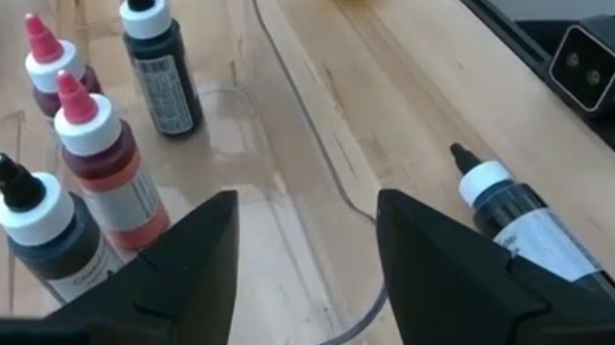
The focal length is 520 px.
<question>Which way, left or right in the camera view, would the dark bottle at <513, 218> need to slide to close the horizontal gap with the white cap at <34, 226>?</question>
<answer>left</answer>
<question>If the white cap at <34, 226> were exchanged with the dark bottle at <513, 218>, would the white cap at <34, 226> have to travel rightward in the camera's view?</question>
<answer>yes</answer>
